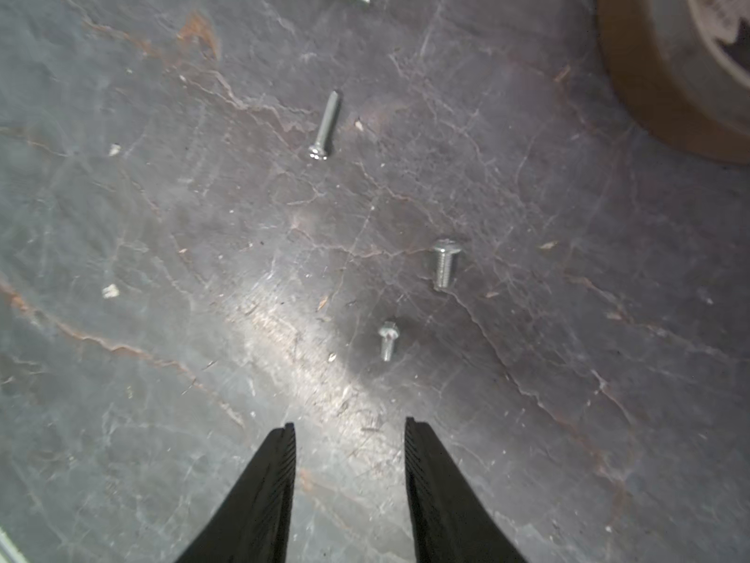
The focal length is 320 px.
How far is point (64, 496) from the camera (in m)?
0.161
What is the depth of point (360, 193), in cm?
12.1
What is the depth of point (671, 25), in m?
0.086
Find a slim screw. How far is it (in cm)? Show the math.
Position in the image: (389, 333)
Edges: (387, 321), (391, 357)
Apparent size = √((391 − 387)² + (357 − 321)²) = 36 px
Real size ≈ 1.4 cm
Distance = focal length × real size ÷ apparent size = 320 × 1.4 ÷ 36 = 12.4 cm
